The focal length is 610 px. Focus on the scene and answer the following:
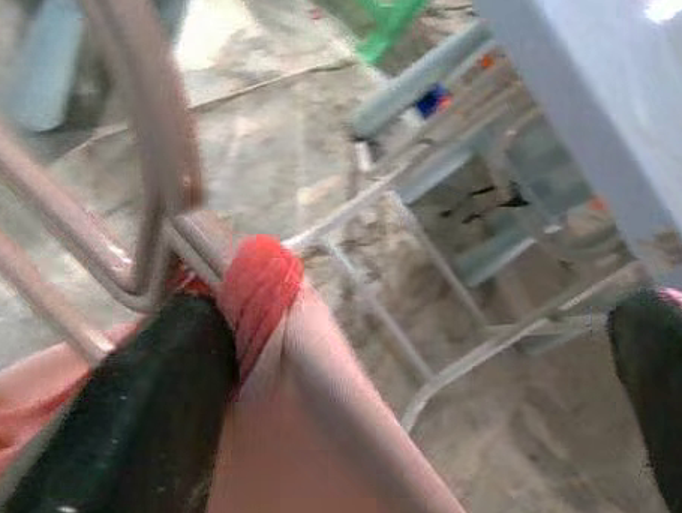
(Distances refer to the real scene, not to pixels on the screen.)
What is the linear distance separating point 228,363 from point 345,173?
4.109 feet

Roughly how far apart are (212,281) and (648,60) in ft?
1.86

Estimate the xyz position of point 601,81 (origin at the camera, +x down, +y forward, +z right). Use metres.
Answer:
(-0.129, 0.445, 0.193)

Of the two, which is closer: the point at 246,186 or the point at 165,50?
the point at 165,50

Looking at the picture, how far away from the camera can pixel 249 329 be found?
0.09m

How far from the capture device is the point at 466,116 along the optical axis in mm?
897

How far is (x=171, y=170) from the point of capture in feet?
0.35

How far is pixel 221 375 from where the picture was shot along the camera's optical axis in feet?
0.30

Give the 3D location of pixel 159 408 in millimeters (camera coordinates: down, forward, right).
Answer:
(18, 71, -21)

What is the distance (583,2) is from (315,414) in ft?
1.65

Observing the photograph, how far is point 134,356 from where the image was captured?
74 mm

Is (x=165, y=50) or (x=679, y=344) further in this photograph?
(x=165, y=50)

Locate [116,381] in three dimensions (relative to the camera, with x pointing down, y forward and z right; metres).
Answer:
(0.014, 0.070, -0.025)

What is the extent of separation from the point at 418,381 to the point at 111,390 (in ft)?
3.83

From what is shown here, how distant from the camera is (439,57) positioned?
1.21m

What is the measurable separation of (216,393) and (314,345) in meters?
0.02

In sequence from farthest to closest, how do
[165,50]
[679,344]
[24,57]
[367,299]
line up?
[367,299] → [24,57] → [165,50] → [679,344]

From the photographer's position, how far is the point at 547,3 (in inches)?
17.11

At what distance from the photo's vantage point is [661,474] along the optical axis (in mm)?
80

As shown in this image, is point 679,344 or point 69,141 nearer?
point 679,344

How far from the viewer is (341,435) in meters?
0.09

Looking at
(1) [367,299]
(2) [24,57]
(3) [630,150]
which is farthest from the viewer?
(1) [367,299]

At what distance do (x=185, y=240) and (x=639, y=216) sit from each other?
427 mm
